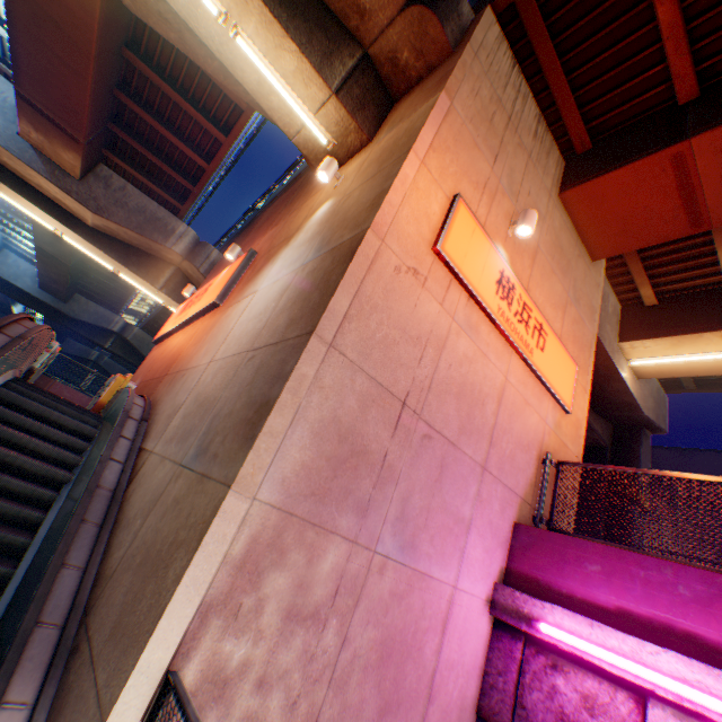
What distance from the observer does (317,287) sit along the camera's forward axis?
4.15m

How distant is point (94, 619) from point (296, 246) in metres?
5.39

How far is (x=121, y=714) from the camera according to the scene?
2242 millimetres

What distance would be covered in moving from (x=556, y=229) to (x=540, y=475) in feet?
16.7

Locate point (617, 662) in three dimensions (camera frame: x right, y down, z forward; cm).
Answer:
(257, 303, 362)

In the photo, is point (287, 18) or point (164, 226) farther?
point (164, 226)

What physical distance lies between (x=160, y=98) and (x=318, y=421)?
44.4 feet

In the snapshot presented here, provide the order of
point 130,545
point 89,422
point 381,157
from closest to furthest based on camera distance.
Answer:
1. point 130,545
2. point 381,157
3. point 89,422

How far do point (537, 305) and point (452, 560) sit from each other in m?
4.66

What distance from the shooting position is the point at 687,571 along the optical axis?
3.88 metres

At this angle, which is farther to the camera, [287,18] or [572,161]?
[572,161]

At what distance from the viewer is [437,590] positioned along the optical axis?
13.7ft

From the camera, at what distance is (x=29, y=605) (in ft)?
9.75

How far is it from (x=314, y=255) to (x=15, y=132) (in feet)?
52.3

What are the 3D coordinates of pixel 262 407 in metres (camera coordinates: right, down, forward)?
(-0.90, 0.42, 3.27)

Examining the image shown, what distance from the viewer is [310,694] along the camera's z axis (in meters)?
3.06

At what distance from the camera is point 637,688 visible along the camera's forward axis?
3.62 meters

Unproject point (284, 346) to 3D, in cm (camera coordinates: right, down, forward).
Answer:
(-80, -15, 377)

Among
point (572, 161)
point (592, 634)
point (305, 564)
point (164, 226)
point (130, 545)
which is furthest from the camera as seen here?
point (164, 226)

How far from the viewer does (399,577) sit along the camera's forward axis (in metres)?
3.84

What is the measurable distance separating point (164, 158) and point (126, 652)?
16.2 metres

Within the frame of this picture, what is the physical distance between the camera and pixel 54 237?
20094 millimetres

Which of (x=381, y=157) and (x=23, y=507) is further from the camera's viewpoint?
(x=381, y=157)
